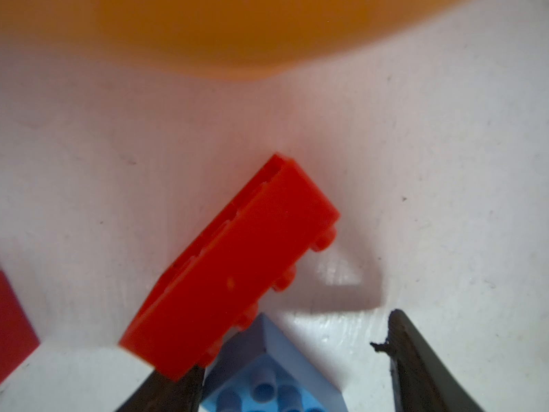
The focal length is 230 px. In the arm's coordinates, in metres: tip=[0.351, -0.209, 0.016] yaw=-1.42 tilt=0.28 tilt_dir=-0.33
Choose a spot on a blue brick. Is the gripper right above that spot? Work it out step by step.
Blue brick: pixel (261, 376)
Going straight down, the gripper lands at: (276, 335)
Gap right in the image ~ -0.007 m
Gap up in the image ~ -0.002 m
Image right, in the arm's axes = (cos(yaw), sin(yaw)) = (cos(-1.42), sin(-1.42)) = (0.150, -0.989)
Image up, in the arm's axes = (-sin(yaw), cos(yaw)) = (0.989, 0.150)
Move = gap right * image right + gap up * image up = -0.007 * (0.150, -0.989) + (-0.002) * (0.989, 0.150) = (-0.003, 0.007) m
Goal = tip + move = (0.351, -0.209) + (-0.003, 0.007) = (0.348, -0.202) m
Length of the move = sqrt((-0.003)**2 + 0.007**2) = 0.008 m
Lined up (within 0.02 m)? 0.008 < 0.02, so yes
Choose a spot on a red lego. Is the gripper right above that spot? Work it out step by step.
Red lego: pixel (174, 323)
Going straight down, the gripper lands at: (276, 335)
Gap right in the image ~ -0.029 m
Gap up in the image ~ 0.029 m
Image right, in the arm's axes = (cos(yaw), sin(yaw)) = (cos(-1.42), sin(-1.42)) = (0.150, -0.989)
Image up, in the arm's axes = (-sin(yaw), cos(yaw)) = (0.989, 0.150)
Move = gap right * image right + gap up * image up = -0.029 * (0.150, -0.989) + 0.029 * (0.989, 0.150) = (0.024, 0.033) m
Goal = tip + move = (0.351, -0.209) + (0.024, 0.033) = (0.375, -0.176) m
Length of the move = sqrt(0.024**2 + 0.033**2) = 0.041 m
Lined up (within 0.02 m)? 0.041 >= 0.02, so no
